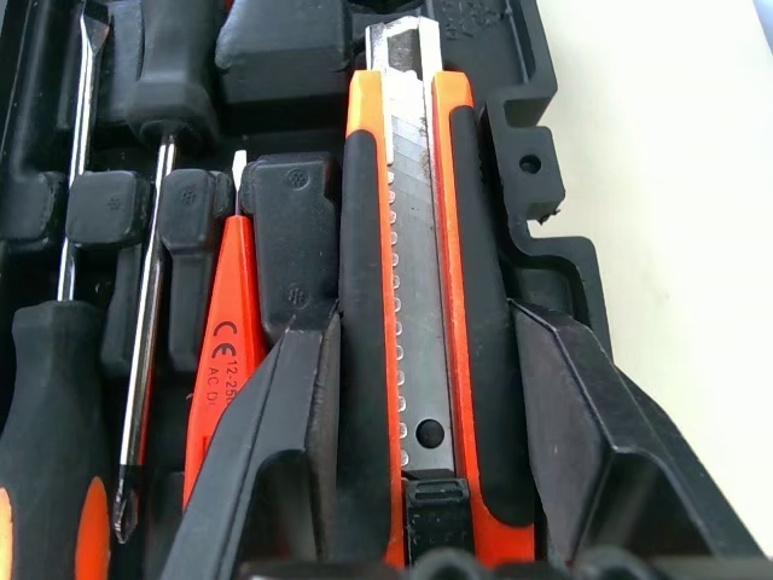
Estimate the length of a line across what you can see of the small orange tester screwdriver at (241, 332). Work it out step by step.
Real size ≈ 1.2 cm
Edges: (207, 327), (262, 336)
Size in pixels = √((262 − 207)² + (336 − 327)²) = 56 px
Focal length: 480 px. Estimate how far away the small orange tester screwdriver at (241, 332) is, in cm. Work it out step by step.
Depth = focal length × real size ÷ size in pixels = 480 × 1.2 ÷ 56 = 10.3 cm
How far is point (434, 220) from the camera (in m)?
0.10
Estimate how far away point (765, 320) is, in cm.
11.0
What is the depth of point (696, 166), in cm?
12.1
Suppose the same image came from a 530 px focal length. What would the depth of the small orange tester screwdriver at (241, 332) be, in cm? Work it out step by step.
Depth = focal length × real size ÷ size in pixels = 530 × 1.2 ÷ 56 = 11.4 cm
